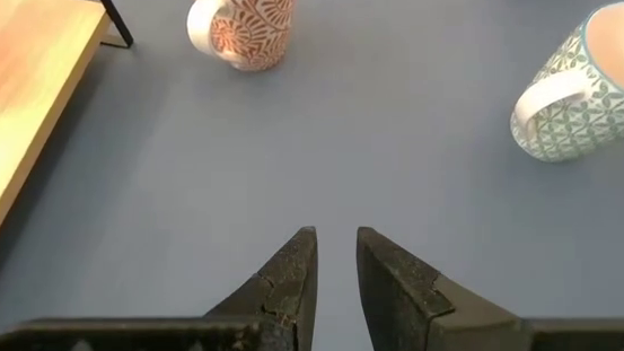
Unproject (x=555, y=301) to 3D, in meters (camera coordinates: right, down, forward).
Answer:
(0.188, 0.098, 0.283)

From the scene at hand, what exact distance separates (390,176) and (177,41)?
0.792 ft

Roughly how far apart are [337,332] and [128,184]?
204 millimetres

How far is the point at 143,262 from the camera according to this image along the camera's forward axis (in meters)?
0.28

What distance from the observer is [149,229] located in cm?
28.5

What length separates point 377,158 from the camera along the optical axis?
319 millimetres

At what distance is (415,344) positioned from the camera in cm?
6.4

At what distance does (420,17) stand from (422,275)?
14.49 inches

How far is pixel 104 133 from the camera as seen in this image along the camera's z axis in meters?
0.31

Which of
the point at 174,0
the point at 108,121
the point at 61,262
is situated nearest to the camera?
the point at 61,262

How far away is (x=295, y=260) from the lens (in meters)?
0.08

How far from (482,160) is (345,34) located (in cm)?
17.8

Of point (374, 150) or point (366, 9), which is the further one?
point (366, 9)

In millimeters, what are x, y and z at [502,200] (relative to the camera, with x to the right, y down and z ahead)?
(161, 21, 311)

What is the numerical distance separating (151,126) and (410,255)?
29.0cm

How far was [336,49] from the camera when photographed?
0.36m

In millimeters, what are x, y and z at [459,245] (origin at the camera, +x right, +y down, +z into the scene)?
(119, 56, 295)

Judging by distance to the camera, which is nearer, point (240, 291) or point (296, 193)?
point (240, 291)

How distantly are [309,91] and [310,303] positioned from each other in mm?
283

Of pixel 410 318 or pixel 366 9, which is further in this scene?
pixel 366 9

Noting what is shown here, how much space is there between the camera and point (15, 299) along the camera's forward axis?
0.26 meters

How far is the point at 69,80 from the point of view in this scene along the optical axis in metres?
0.28

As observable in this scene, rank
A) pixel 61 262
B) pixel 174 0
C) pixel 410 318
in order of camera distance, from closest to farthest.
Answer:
pixel 410 318 → pixel 61 262 → pixel 174 0
